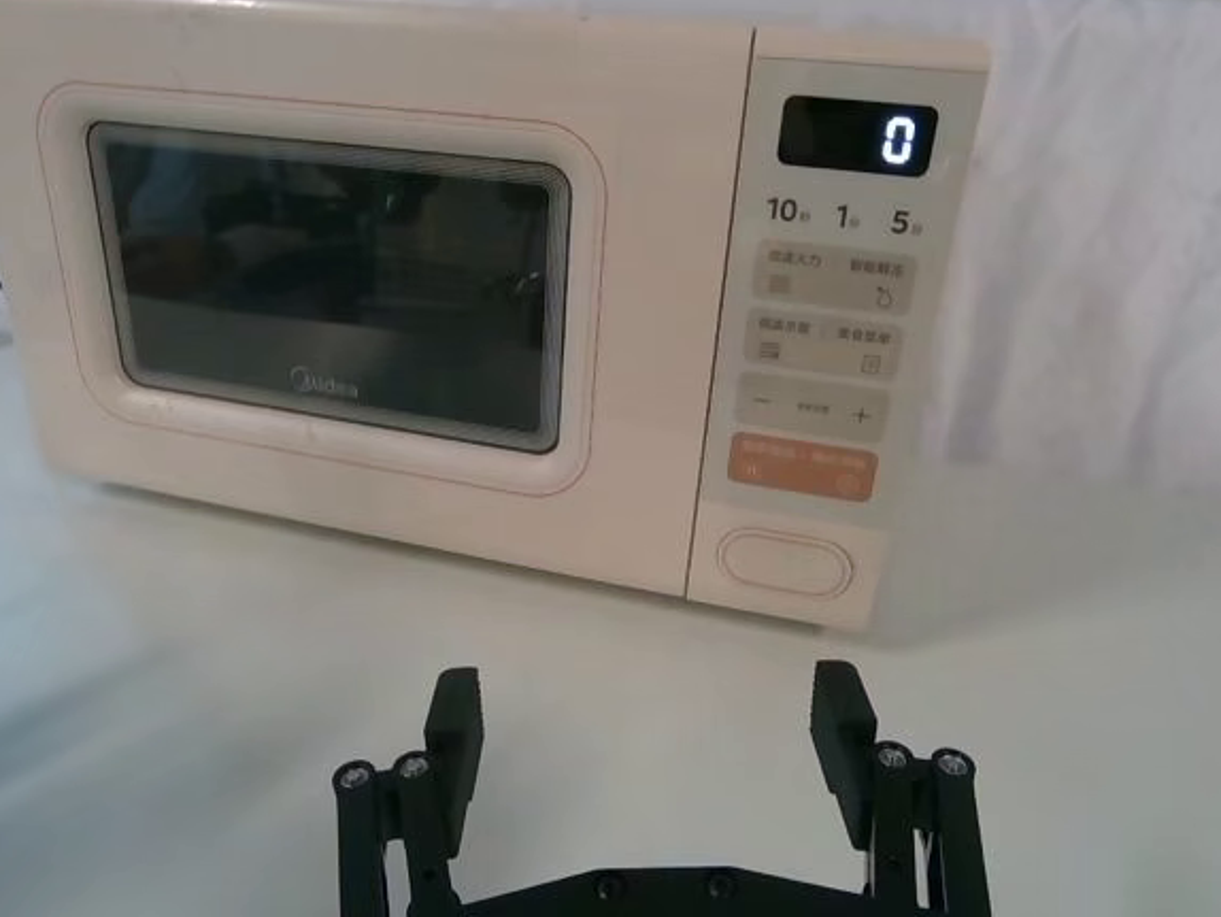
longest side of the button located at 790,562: 5.6 cm
